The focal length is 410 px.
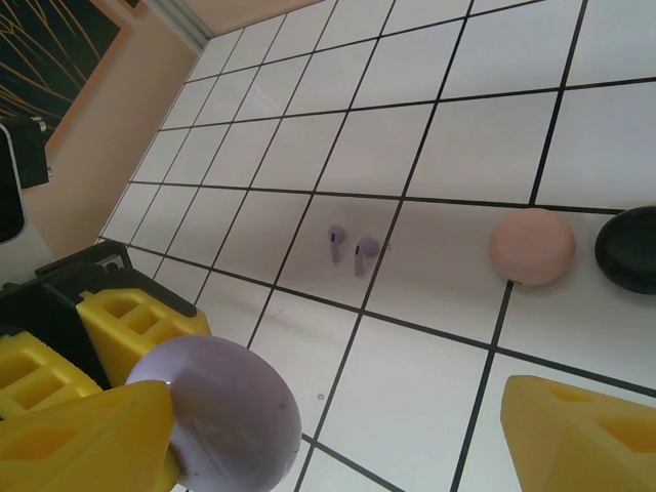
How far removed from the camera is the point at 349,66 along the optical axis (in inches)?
18.00

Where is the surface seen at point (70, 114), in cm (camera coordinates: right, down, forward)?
(-41.0, -21.6, 63.8)

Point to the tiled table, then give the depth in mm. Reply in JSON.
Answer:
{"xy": [461, 123], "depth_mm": 336}

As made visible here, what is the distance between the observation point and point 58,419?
72 millimetres

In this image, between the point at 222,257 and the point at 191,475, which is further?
the point at 222,257

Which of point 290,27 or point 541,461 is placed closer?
point 541,461

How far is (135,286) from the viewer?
0.481ft

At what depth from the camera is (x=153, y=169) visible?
628 millimetres

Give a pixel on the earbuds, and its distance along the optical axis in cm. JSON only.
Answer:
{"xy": [337, 243], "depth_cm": 35.0}

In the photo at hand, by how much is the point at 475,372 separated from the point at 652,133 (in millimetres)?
186

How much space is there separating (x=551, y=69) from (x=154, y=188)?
0.52 meters

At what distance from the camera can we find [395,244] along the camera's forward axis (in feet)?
1.06

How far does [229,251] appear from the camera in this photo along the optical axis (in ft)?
1.43

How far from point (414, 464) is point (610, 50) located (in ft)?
1.04

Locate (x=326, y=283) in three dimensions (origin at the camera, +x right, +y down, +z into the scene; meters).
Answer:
(-0.001, 0.028, 0.344)

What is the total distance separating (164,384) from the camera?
9.1cm

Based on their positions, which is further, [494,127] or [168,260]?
[168,260]

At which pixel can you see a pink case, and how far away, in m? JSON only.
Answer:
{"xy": [532, 247], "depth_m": 0.242}

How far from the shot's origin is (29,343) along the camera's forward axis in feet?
0.38

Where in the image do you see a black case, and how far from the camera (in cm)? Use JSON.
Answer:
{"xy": [627, 249], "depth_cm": 21.5}

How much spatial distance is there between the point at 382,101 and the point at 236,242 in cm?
20.9
